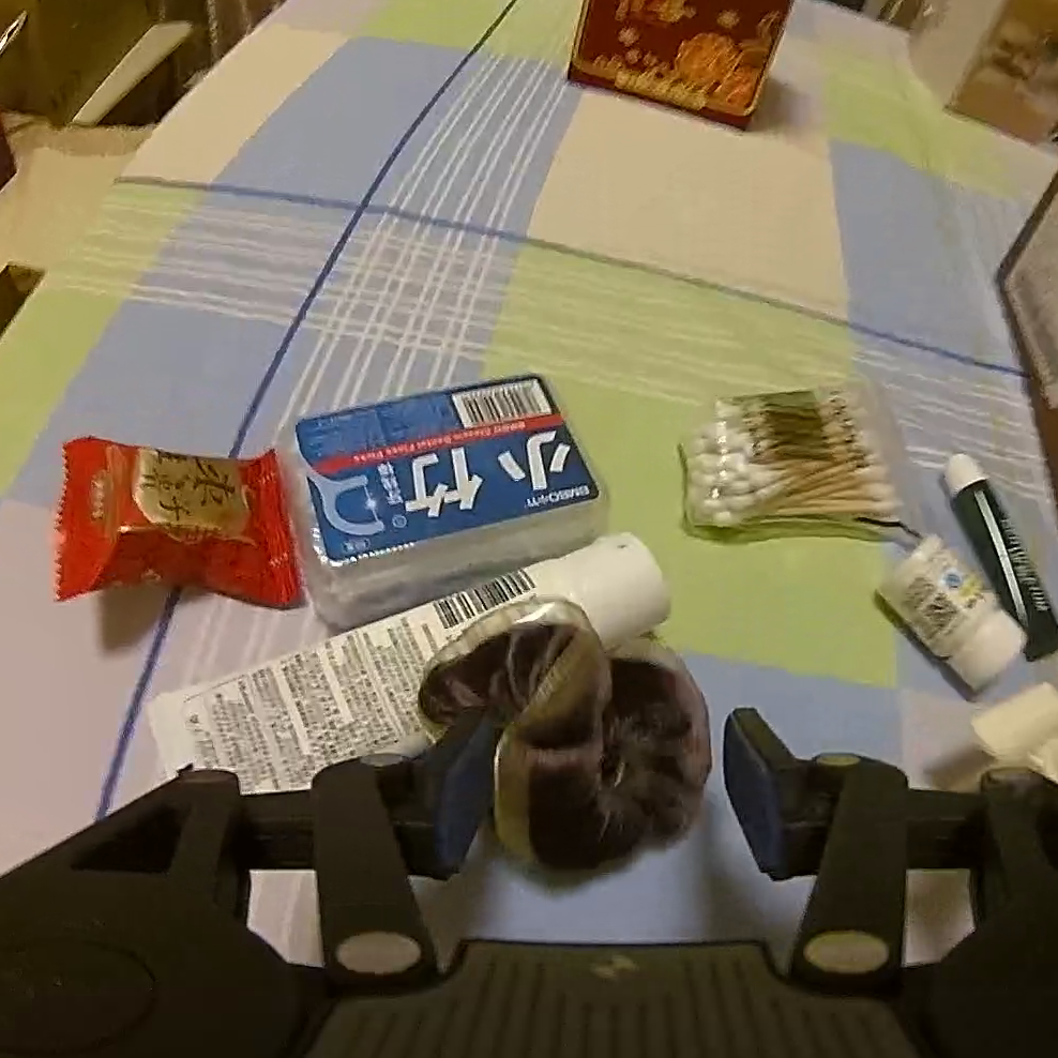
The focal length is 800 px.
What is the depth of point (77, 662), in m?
0.18
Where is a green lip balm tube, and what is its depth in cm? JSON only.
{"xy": [1006, 554], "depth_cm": 26.8}
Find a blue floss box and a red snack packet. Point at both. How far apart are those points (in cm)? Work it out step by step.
Blue floss box: pixel (449, 489), depth ≈ 20.8 cm
Red snack packet: pixel (170, 522), depth ≈ 18.2 cm
Gap in the image plane ≈ 7.0 cm
Depth gap = 20.8 − 18.2 = 2.6 cm
Distance = √(gap in the image plane² + depth gap²) = √(7.0² + 2.6²) = 7.5 cm
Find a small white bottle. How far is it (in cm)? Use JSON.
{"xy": [948, 608], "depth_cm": 23.3}
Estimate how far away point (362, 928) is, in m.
0.06
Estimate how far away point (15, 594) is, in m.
0.19
